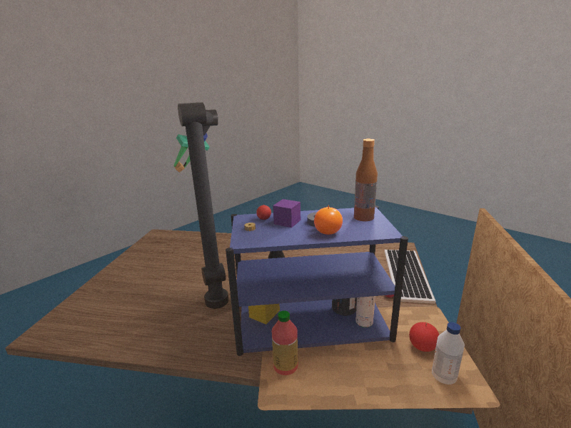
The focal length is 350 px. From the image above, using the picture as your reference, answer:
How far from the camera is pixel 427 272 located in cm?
248.6

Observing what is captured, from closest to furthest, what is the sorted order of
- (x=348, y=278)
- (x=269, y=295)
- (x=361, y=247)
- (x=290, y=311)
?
(x=269, y=295) → (x=348, y=278) → (x=290, y=311) → (x=361, y=247)

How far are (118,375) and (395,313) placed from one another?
4.737 feet

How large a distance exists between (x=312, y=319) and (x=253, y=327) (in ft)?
0.625

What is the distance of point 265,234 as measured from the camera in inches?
37.24

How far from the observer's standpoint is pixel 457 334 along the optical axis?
2.765ft

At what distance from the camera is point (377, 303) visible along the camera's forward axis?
1.197 m

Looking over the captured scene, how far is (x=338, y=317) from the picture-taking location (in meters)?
1.116

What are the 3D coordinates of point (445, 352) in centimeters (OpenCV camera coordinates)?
(39.5, 34.4, 85.5)

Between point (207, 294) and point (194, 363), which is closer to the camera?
point (194, 363)

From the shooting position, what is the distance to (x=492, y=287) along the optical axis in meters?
1.344

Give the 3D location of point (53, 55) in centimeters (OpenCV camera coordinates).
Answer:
(-153.1, -105.0, 228.4)

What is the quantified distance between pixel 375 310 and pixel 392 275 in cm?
23.5

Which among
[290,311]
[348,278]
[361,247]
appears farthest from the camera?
[361,247]

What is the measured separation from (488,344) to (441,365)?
0.640 meters

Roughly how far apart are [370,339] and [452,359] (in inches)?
9.30

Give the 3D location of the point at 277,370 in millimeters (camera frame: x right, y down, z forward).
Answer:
(-22, 422, 930)

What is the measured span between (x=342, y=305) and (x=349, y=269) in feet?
0.404

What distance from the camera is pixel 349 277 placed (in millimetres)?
1030

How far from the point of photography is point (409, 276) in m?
1.318

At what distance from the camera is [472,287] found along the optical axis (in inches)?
61.02

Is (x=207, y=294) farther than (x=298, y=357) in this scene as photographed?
Yes
